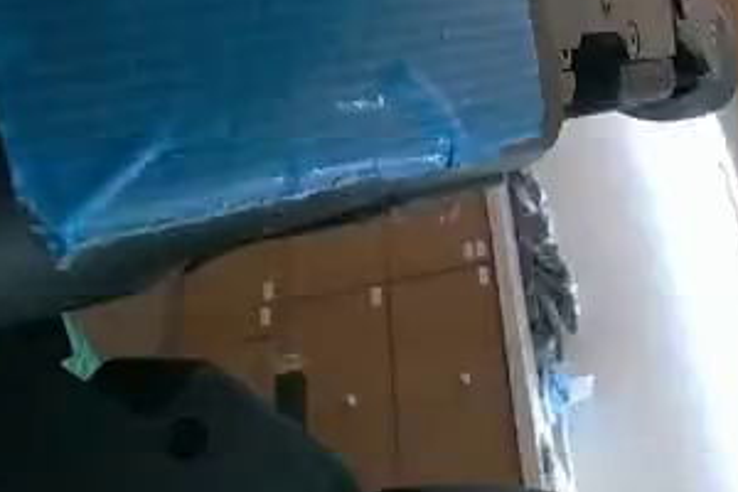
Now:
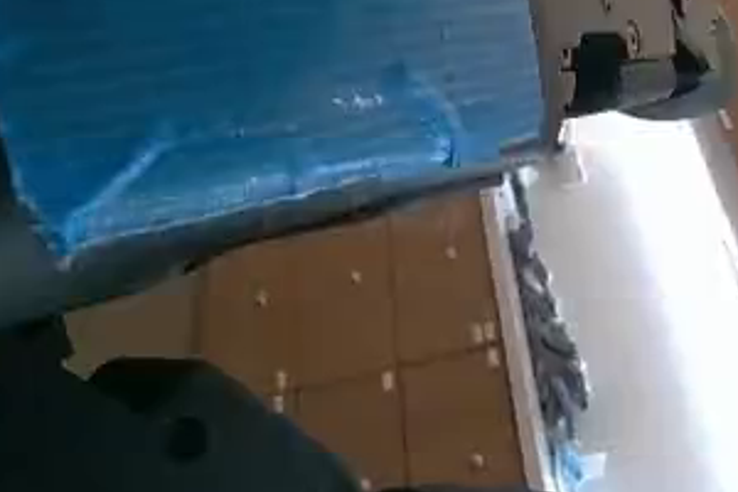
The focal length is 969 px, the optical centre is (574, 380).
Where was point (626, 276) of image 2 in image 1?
[620, 198]
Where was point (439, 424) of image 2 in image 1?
[427, 341]
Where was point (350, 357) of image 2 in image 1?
[338, 271]
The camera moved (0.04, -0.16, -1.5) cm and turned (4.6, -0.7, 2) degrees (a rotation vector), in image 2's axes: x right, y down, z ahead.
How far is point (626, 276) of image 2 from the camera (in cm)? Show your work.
In image 1: (620, 198)
Lens distortion: small
Corrected for the turn = (620, 198) rotated by (-4.6, 0.7, -2) degrees = (626, 276)
Parallax in x = 626 - 626 = 0 px, too small to triangulate
Depth: about 279.6 cm
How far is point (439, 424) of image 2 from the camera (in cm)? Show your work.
In image 1: (427, 341)
Lens distortion: small
Corrected for the turn = (427, 341) rotated by (-4.6, 0.7, -2) degrees = (439, 424)
Parallax in x = 439 - 439 = 0 px, too small to triangulate
Depth: about 229.1 cm
